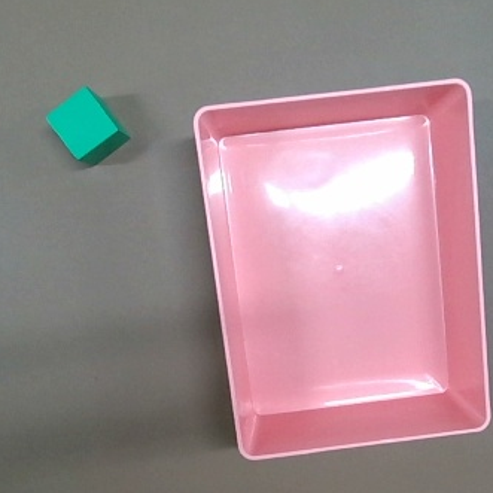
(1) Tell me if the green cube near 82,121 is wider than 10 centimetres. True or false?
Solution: false
